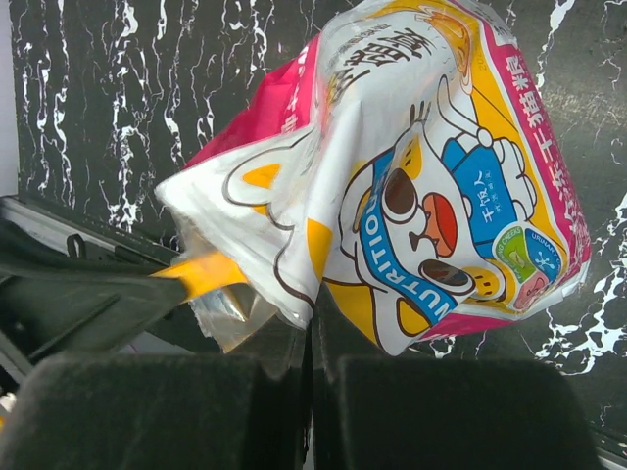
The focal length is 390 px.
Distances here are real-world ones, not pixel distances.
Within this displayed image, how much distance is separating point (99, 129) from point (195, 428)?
0.63 m

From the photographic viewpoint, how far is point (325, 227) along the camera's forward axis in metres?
0.11

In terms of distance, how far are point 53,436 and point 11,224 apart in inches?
10.74

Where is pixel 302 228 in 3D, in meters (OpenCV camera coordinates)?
(-0.004, -0.003, 0.115)

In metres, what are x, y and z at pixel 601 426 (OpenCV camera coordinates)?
(0.294, 0.192, 0.389)

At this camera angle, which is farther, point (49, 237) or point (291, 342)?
point (49, 237)

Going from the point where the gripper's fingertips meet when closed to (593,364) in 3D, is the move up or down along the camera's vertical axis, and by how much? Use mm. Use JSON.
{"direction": "down", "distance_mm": 105}

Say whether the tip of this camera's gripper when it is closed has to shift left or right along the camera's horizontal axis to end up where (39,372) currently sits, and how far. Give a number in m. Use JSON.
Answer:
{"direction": "left", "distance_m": 0.022}

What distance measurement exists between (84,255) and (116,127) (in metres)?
0.23

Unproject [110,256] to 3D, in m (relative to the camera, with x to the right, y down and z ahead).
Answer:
(-0.325, 0.027, 0.609)

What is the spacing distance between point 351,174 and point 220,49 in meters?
0.40

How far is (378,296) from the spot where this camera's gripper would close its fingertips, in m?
0.03

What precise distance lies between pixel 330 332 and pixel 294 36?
39.9 cm

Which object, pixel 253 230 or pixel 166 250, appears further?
pixel 166 250

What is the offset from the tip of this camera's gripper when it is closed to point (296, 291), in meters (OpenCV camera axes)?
(-0.003, -0.005, -0.043)

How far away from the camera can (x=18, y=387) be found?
19.2 centimetres

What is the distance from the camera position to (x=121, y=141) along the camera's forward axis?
1.780 ft

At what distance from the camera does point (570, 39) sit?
0.32m

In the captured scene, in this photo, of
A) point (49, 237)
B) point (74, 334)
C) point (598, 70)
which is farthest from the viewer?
point (49, 237)

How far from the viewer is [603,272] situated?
354 millimetres

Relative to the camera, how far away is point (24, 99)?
600mm

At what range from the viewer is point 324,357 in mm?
77

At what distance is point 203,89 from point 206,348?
36.6 cm

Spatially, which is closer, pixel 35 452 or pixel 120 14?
pixel 35 452

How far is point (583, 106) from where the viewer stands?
32.9cm

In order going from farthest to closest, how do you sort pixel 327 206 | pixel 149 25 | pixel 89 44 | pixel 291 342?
pixel 89 44
pixel 149 25
pixel 327 206
pixel 291 342

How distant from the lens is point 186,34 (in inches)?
18.13
